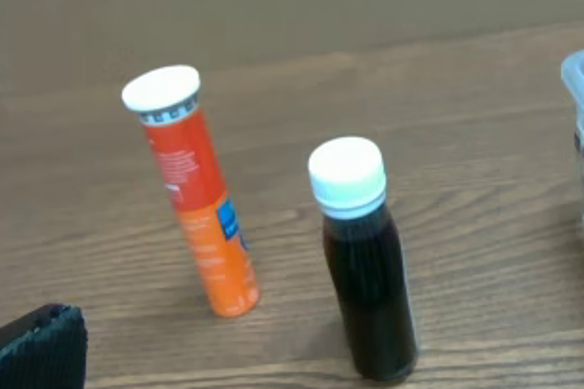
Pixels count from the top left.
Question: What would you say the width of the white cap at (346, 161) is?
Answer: 2.8 centimetres.

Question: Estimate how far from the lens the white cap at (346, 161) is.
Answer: 24.5 centimetres.

